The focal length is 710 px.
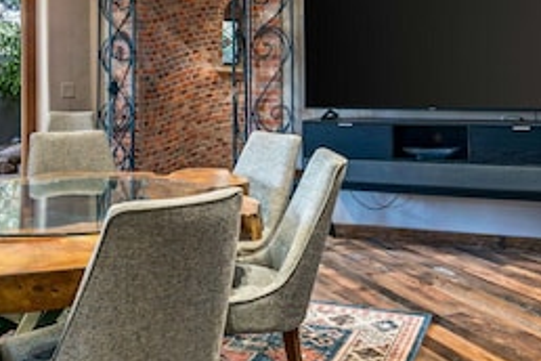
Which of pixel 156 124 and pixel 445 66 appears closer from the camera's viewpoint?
pixel 445 66

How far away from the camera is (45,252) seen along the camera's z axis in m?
1.95

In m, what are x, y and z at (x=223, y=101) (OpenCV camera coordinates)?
(-0.43, -0.72, 6.42)

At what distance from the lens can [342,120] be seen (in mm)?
4924

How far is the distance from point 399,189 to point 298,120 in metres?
0.97

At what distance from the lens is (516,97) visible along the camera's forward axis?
450 centimetres

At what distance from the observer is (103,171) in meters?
3.78

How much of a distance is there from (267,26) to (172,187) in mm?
2628

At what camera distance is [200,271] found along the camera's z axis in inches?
66.8

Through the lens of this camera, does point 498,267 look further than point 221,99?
No

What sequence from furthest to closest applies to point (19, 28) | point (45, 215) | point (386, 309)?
point (19, 28)
point (386, 309)
point (45, 215)

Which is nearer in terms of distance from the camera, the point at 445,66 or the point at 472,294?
the point at 472,294

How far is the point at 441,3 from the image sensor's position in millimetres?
4594

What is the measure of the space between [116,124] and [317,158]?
3.57 m

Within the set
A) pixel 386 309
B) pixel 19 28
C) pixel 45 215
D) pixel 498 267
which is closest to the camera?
pixel 45 215

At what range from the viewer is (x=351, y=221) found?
210 inches

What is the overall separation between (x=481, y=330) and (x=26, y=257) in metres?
2.26

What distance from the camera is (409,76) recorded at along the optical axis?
4745 millimetres

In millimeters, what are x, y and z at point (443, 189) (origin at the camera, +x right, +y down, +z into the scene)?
(1085, 45, 4579)

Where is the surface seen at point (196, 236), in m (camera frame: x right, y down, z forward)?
(-0.17, 0.12, 1.64)

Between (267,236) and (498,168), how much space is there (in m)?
2.01

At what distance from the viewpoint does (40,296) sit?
1.77 metres

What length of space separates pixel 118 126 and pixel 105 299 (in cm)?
444
